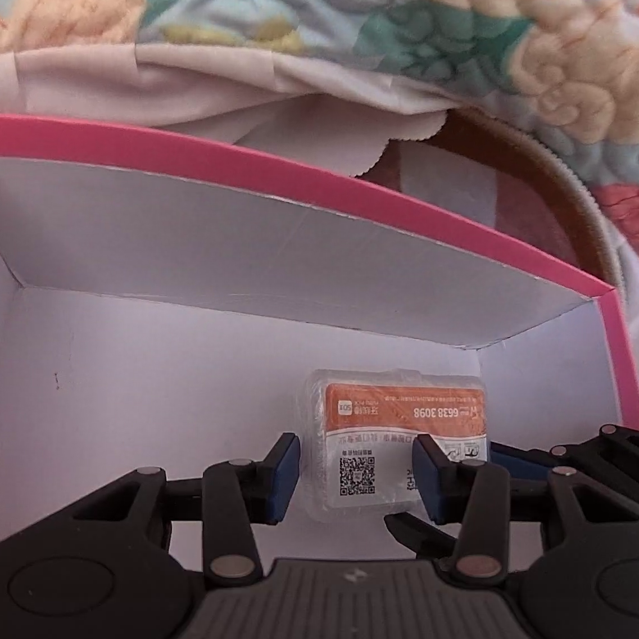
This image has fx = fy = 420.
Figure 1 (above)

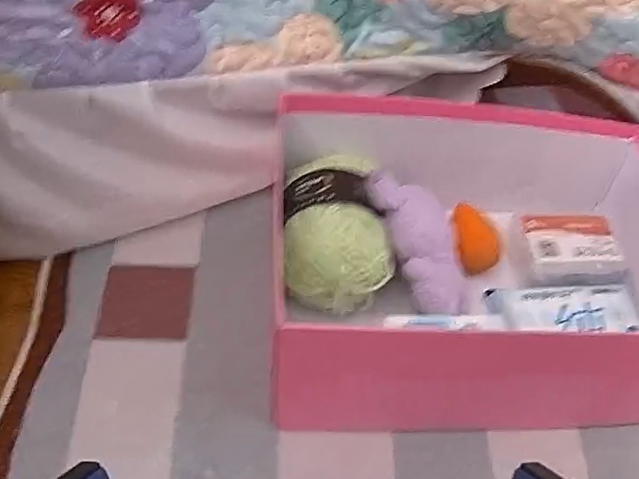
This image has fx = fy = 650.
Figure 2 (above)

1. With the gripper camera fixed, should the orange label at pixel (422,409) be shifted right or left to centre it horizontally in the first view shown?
left
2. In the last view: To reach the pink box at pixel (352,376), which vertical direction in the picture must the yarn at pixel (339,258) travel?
down
